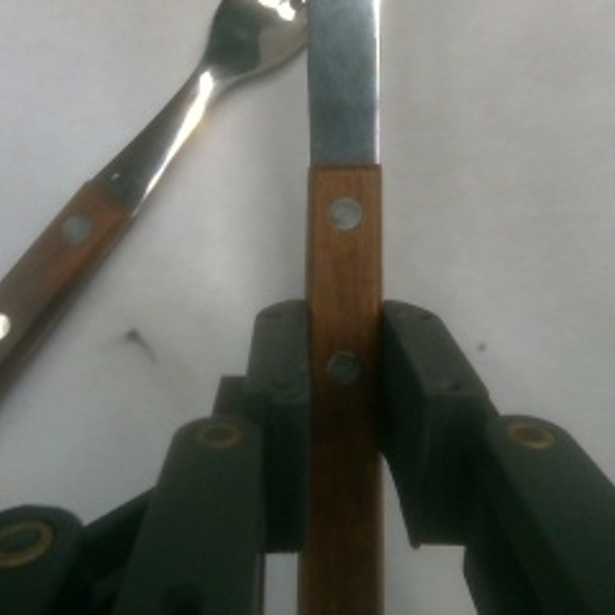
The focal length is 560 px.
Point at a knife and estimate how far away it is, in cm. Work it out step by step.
Location: (342, 293)
Opposite edges: (308, 307), (380, 307)
Apparent size = 380 - 308 = 72 px
Real size ≈ 1.1 cm
Distance from the camera = focal length × real size / apparent size = 560 × 1.1 / 72 = 8.6 cm
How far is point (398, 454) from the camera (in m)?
0.079
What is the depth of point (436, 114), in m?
0.140
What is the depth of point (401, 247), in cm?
13.7
